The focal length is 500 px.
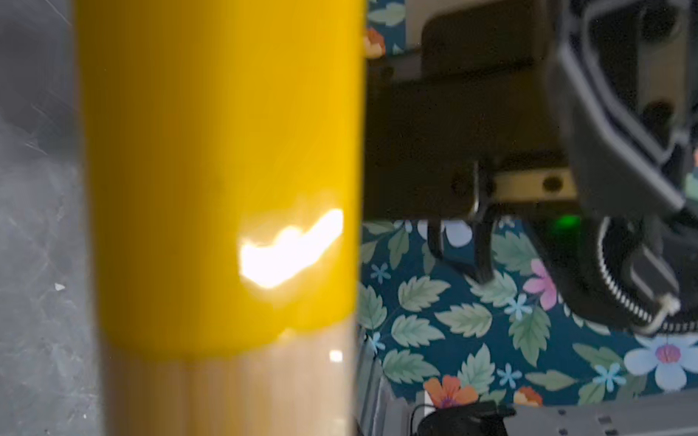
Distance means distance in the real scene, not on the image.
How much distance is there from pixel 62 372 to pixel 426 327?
58.9 cm

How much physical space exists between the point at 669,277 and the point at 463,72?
0.478 ft

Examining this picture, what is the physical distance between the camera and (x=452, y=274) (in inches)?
28.54

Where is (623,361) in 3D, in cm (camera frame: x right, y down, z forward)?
(33.9, 17.4, 71.7)

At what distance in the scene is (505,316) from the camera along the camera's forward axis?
72.5 centimetres

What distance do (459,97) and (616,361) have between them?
0.645 m

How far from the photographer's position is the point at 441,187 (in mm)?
183

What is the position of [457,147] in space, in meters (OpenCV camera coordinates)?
(0.035, -0.023, 0.186)

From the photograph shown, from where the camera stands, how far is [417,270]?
2.396ft

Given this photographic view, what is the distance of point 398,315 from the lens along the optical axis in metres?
0.746

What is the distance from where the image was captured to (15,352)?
189 mm

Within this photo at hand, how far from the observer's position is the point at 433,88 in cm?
18.9

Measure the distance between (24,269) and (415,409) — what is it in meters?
0.627

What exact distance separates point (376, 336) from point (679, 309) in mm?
505

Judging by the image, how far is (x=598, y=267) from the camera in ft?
0.840

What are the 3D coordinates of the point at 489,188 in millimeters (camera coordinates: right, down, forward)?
(45, -9, 183)

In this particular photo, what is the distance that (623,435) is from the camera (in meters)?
0.392
